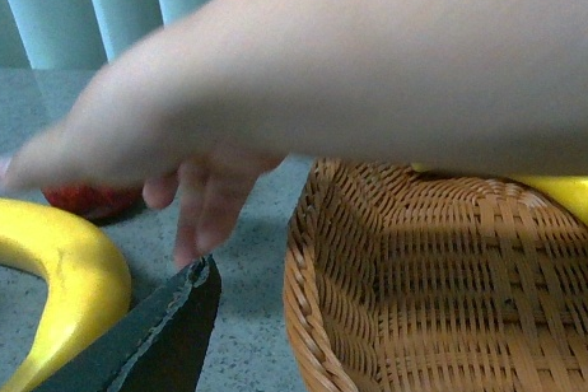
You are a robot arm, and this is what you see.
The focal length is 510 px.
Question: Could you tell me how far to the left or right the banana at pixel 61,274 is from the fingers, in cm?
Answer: left by 17.4 cm

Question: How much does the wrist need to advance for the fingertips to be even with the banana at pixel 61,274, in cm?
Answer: 12.6 cm

